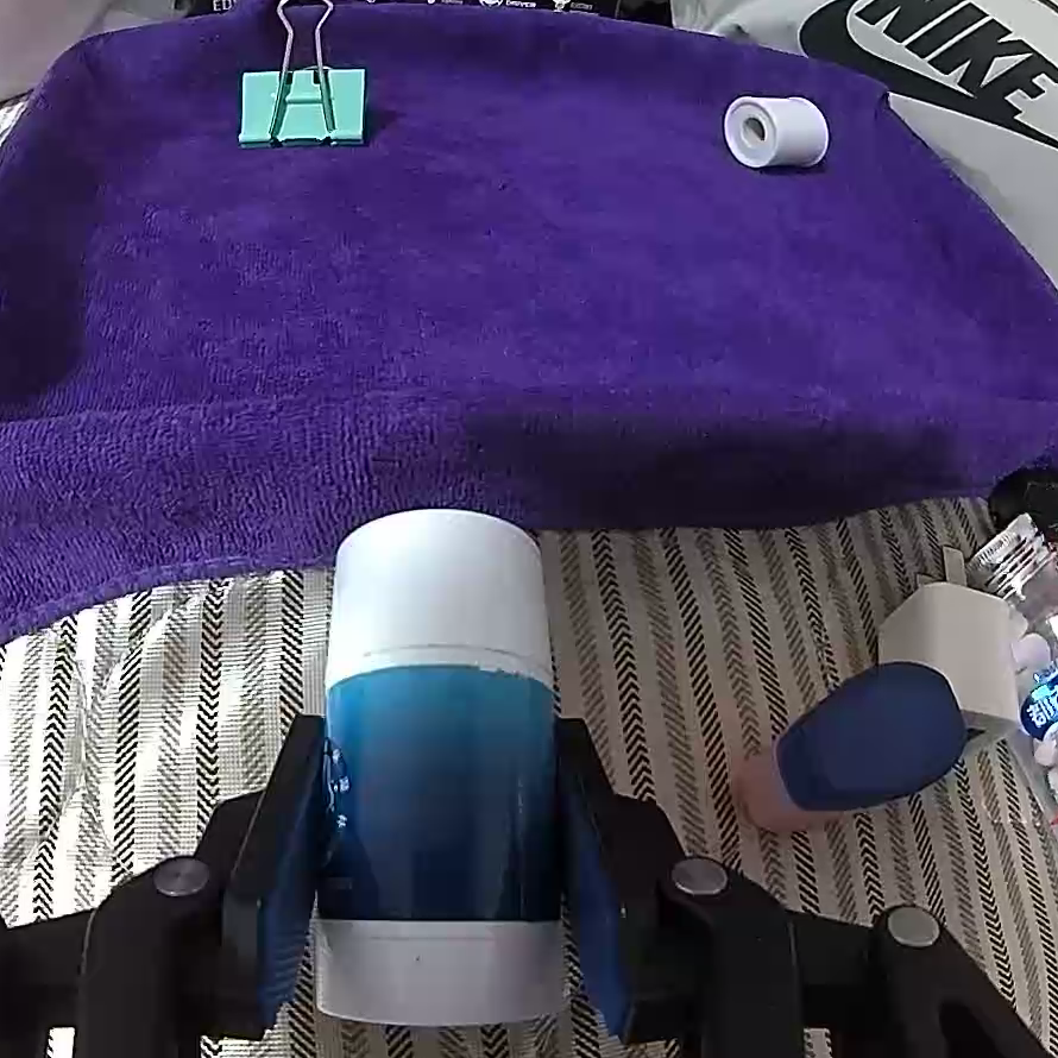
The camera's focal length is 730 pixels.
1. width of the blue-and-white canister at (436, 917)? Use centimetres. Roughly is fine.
3 centimetres
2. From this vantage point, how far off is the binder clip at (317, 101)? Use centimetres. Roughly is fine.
20 centimetres
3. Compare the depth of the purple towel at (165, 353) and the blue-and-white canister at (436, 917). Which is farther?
the purple towel
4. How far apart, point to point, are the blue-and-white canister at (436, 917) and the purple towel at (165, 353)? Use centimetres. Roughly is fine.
14 centimetres
